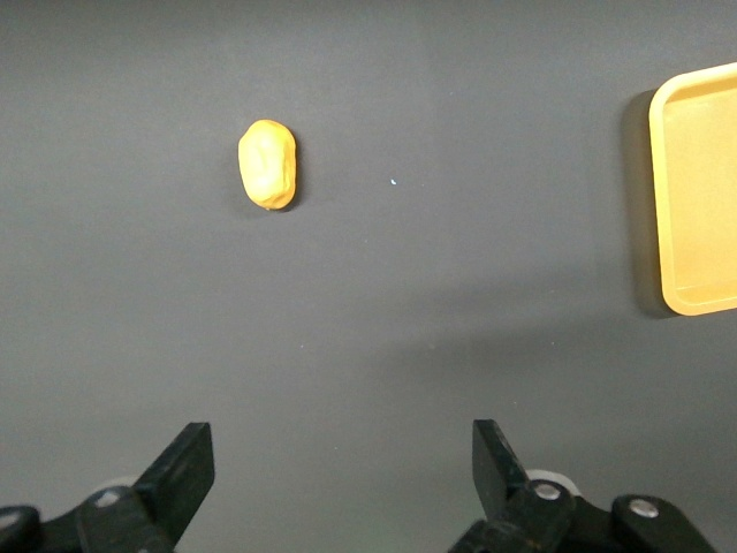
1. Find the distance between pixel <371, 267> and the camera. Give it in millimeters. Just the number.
529
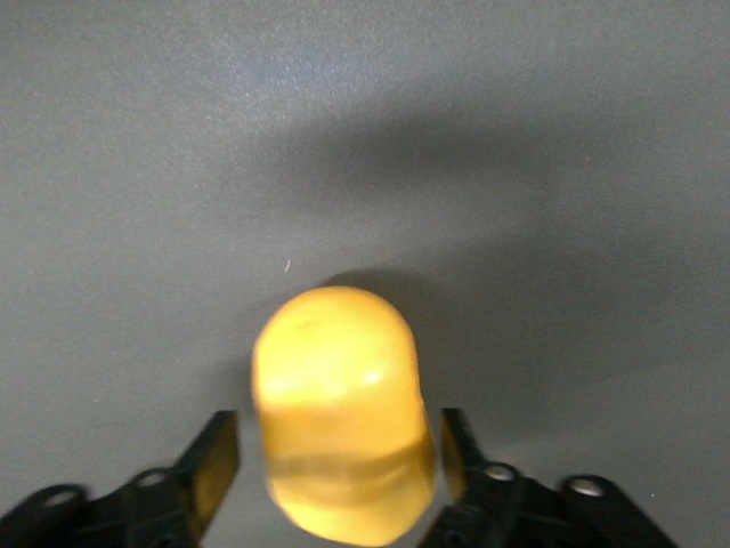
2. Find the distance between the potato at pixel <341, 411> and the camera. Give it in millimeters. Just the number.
126
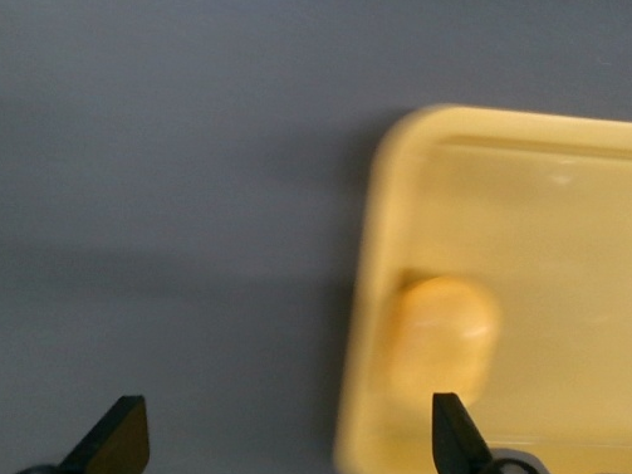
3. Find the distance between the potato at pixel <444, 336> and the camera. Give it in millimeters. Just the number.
277
